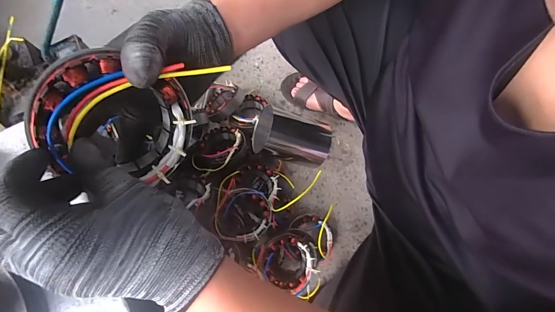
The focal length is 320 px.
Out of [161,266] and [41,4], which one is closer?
[161,266]

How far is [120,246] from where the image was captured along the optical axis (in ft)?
0.637

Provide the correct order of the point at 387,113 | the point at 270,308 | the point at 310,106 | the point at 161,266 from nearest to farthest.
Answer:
the point at 161,266, the point at 270,308, the point at 387,113, the point at 310,106

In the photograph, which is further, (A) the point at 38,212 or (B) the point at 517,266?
(B) the point at 517,266

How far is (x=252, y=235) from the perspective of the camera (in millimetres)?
695

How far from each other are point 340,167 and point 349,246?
206 millimetres

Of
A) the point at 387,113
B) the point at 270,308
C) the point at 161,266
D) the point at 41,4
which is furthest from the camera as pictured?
the point at 41,4

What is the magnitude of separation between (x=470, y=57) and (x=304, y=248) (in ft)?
1.698

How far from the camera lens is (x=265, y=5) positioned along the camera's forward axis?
328 mm

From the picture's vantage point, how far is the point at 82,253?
18.3 cm

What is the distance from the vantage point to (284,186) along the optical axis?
832 millimetres

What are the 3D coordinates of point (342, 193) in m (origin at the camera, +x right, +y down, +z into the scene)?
(0.170, 0.098, 0.837)

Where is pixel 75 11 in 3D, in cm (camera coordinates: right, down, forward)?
(-63.4, -45.4, 99.6)

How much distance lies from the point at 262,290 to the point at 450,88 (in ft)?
0.767

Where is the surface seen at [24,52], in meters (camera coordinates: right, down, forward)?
(-0.449, -0.183, 0.563)

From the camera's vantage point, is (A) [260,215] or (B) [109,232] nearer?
(B) [109,232]

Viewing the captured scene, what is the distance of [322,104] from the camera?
0.869 meters

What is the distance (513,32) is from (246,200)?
0.592m

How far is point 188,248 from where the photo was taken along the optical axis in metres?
0.221

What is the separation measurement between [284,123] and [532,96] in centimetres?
55.1

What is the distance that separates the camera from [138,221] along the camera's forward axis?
206 mm

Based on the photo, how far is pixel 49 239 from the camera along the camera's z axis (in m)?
0.178

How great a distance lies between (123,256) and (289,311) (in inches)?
5.05
